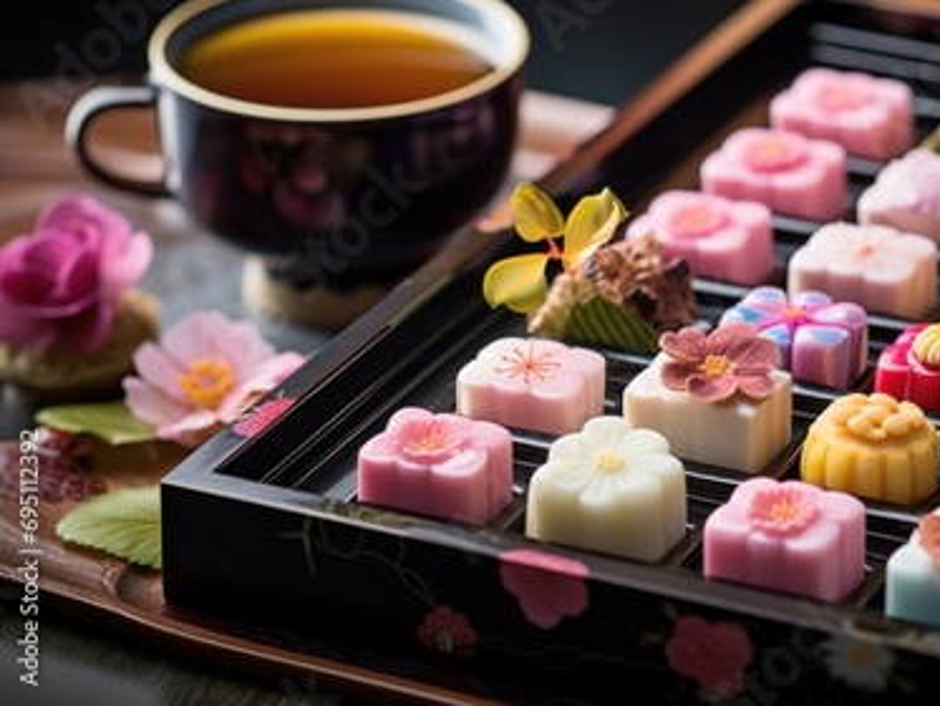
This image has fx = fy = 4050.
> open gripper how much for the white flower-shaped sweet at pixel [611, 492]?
32 millimetres
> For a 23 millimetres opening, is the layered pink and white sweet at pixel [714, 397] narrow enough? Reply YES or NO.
NO
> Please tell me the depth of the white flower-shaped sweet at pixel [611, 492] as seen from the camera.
849 millimetres
